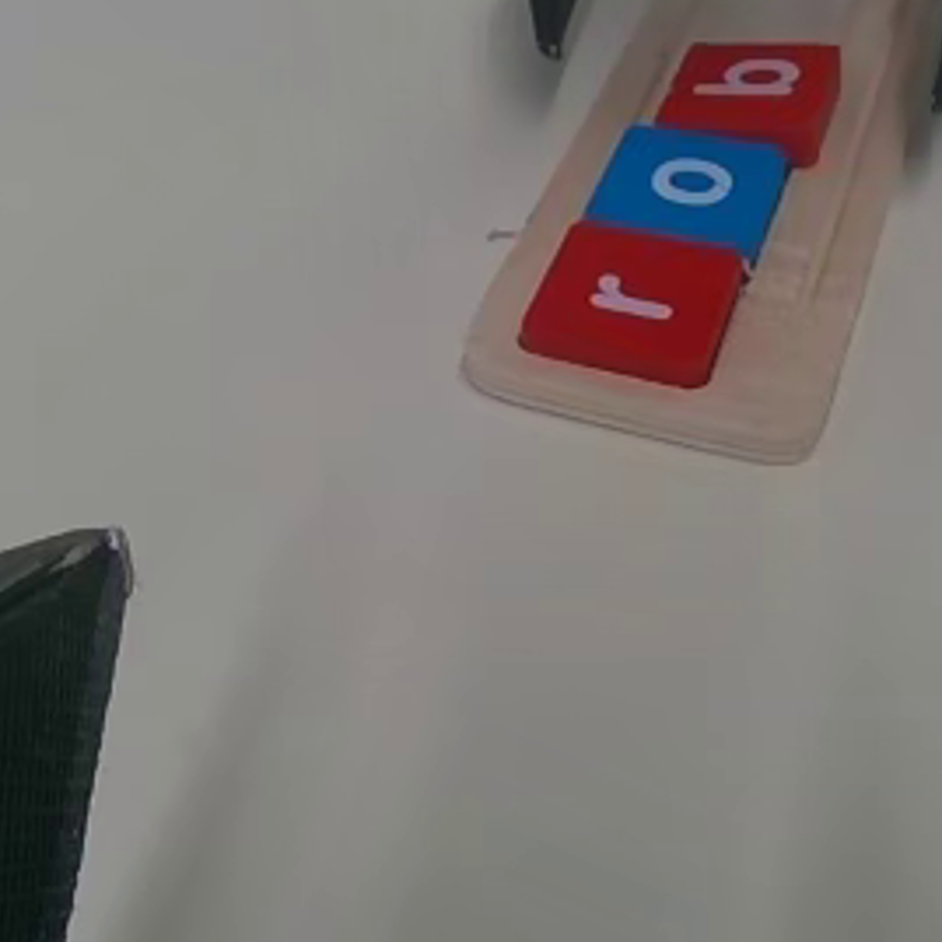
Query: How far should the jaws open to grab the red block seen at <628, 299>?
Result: 3.0 centimetres.
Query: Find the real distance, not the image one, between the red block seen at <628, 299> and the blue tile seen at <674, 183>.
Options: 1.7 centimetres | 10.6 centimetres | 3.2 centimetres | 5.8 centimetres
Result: 3.2 centimetres
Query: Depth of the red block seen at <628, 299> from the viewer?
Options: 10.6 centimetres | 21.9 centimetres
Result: 21.9 centimetres
